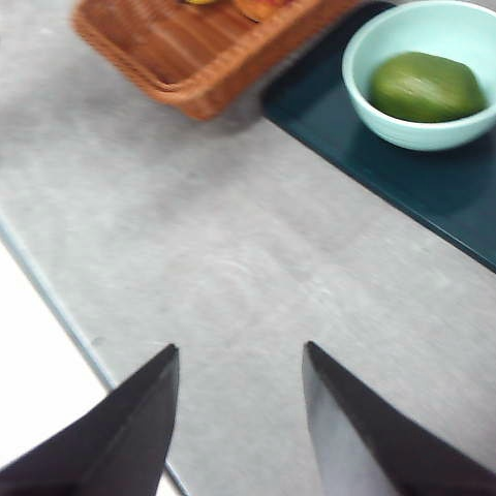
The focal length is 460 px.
If this photo were rotated a quarter turn clockwise, which part would the teal bowl @ (461, 31) end up in, bottom or top? -> Bottom.
A person stands in front of the camera, facing it. Which of their hands, right or left, is nearer to the dark tray @ (489, 193)? -> Left.
If a crop mistakenly cut the part of the dark tray @ (489, 193) out of the photo, which half was kept, left or right? -> Left.
